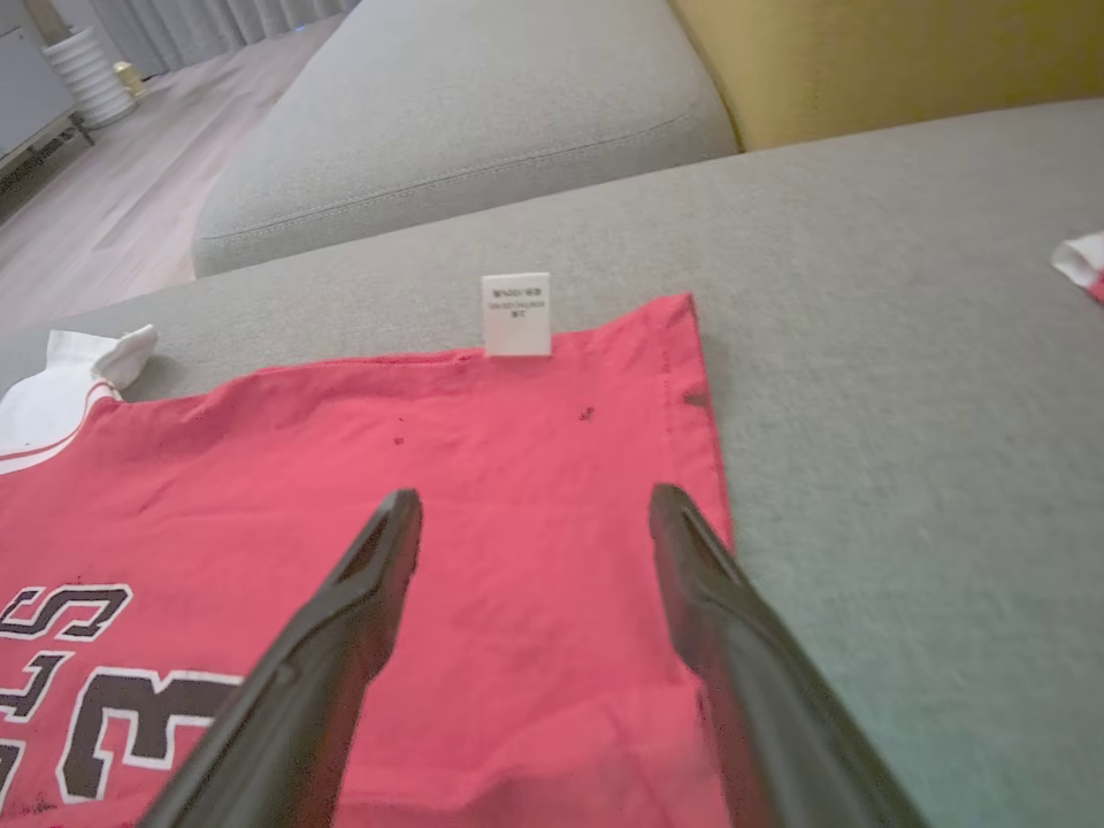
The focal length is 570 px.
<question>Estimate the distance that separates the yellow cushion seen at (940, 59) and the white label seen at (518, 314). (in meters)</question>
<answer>0.384 meters.</answer>
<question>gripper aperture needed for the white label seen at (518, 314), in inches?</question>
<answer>1.1 inches.</answer>
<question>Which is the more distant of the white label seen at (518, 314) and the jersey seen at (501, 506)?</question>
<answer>The white label.</answer>
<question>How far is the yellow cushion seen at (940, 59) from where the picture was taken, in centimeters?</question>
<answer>36.9 centimeters.</answer>
